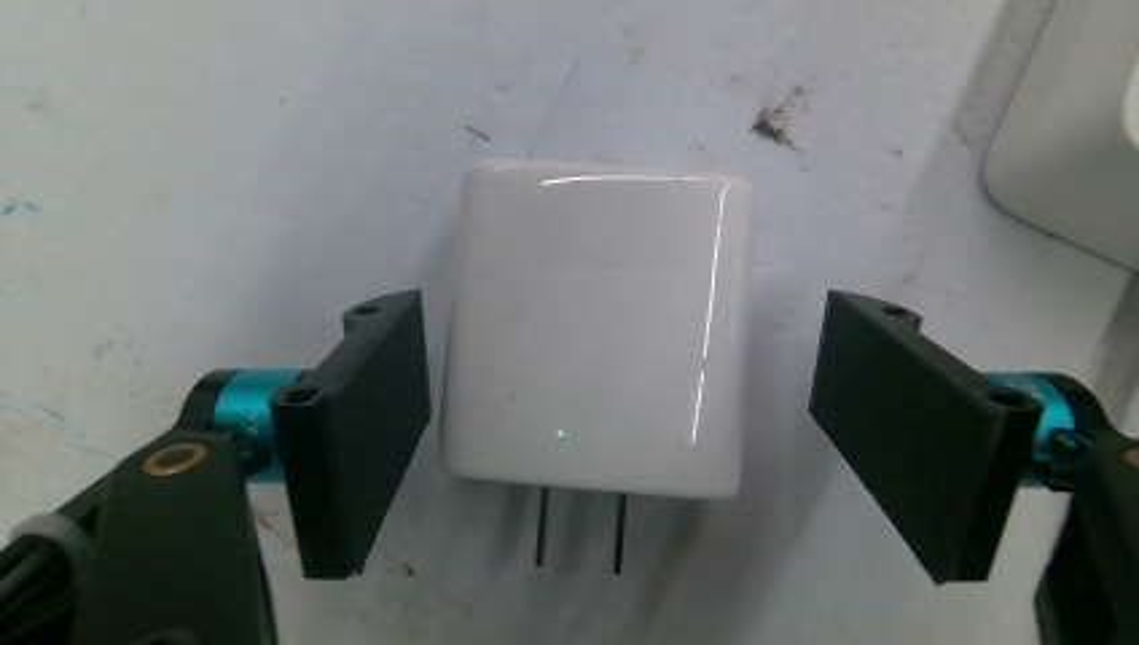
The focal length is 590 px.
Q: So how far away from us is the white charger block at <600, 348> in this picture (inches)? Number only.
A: 3.5
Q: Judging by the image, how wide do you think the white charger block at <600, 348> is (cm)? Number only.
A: 4.5
